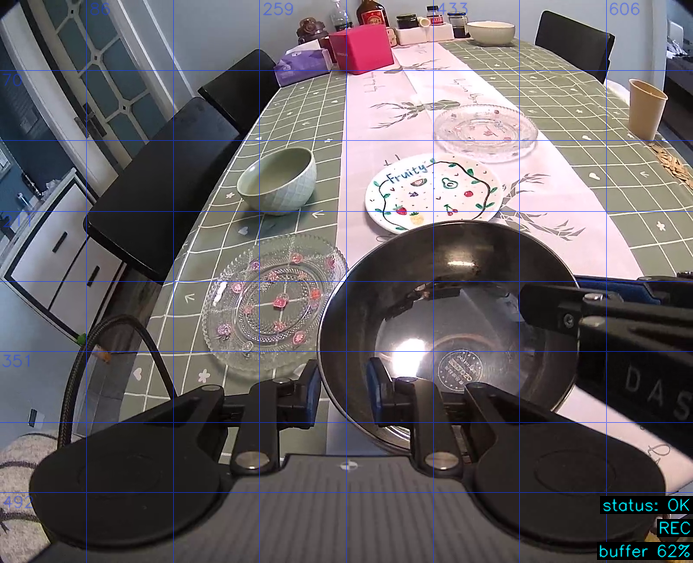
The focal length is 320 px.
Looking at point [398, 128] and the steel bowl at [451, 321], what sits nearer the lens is the steel bowl at [451, 321].
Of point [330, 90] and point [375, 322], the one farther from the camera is point [330, 90].
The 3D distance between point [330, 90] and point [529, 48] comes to 63.0 cm.
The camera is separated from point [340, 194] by 38.0 cm.
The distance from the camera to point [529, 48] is 64.2 cm.
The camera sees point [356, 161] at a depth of 41.9 cm.
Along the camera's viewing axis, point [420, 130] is 43.3 cm out.
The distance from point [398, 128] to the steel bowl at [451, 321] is 37.5 cm.
